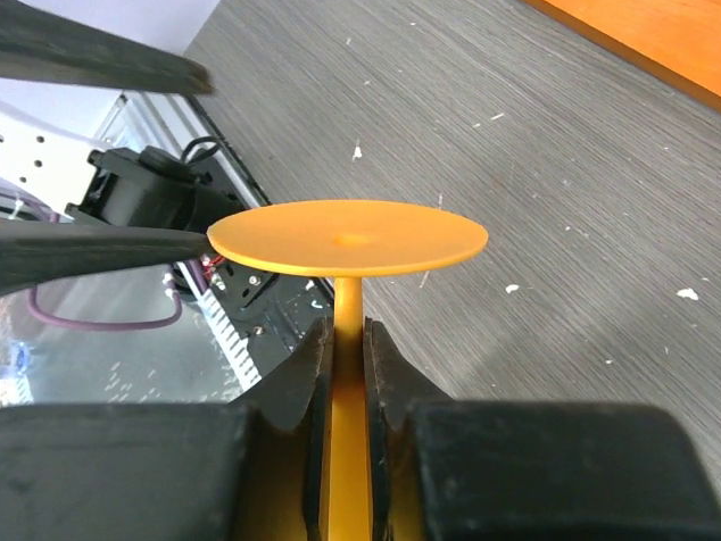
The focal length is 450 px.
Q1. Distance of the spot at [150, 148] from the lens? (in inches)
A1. 14.5 in

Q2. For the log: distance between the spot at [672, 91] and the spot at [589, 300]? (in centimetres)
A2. 15.0 cm

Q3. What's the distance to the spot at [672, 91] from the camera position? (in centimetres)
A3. 30.0 cm

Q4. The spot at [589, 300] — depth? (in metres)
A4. 0.305 m

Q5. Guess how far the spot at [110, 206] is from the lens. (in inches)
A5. 13.8 in

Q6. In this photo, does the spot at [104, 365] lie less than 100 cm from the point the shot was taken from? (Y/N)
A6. Y

